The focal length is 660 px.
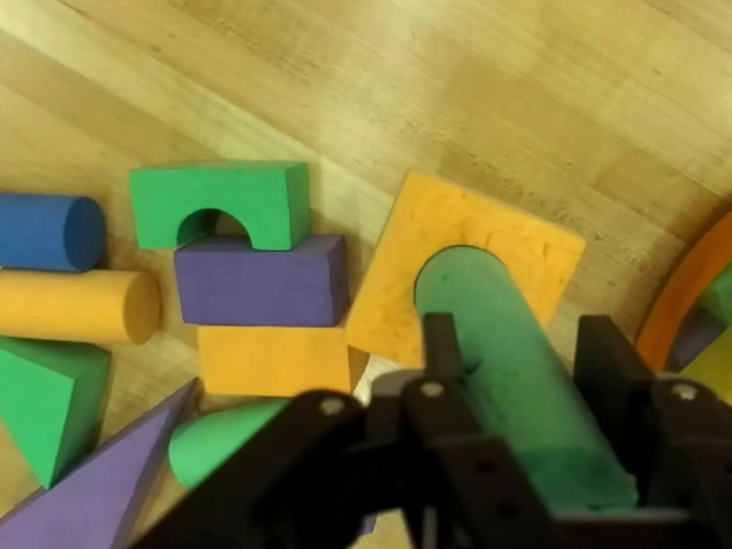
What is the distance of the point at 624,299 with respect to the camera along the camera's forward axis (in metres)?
0.319

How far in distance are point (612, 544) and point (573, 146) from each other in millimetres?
249

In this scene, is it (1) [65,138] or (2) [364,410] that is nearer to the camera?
(2) [364,410]

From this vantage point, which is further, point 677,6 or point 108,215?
point 108,215

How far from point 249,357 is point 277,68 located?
0.139m

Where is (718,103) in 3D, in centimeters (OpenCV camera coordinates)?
(15.8, -7.7, 29.0)

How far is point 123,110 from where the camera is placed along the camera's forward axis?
34.3 cm

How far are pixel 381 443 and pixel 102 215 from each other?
0.287 m

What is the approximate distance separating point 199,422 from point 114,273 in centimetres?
8.8

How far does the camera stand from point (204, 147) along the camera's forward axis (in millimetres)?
340

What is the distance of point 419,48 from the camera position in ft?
1.010

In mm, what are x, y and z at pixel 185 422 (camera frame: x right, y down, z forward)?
(-98, 81, 364)

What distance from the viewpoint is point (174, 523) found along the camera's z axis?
0.090 m

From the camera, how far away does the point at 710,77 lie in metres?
0.288

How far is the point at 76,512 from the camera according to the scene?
36.6 centimetres

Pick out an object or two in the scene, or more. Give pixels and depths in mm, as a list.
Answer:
- green arch (212,199): 304 mm
- blue cylinder (8,229): 329 mm
- purple wedge (86,504): 363 mm

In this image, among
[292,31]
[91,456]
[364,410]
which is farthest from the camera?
[91,456]

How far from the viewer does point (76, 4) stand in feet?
1.095
